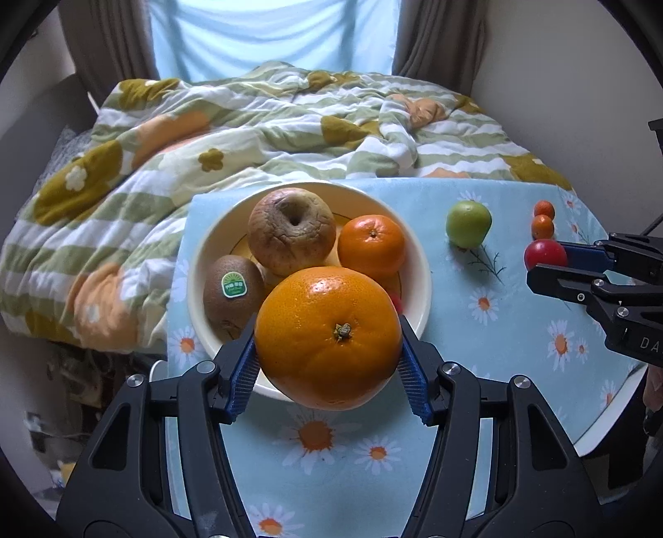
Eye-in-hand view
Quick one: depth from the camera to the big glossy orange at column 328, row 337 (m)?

0.076 metres

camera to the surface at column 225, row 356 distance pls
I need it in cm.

7.9 centimetres

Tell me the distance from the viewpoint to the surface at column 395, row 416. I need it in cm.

16.8 centimetres

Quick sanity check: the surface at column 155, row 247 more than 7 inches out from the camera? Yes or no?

yes

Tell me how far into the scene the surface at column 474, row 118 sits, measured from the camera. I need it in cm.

79.3 centimetres

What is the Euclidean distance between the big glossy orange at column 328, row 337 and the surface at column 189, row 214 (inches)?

10.3 inches

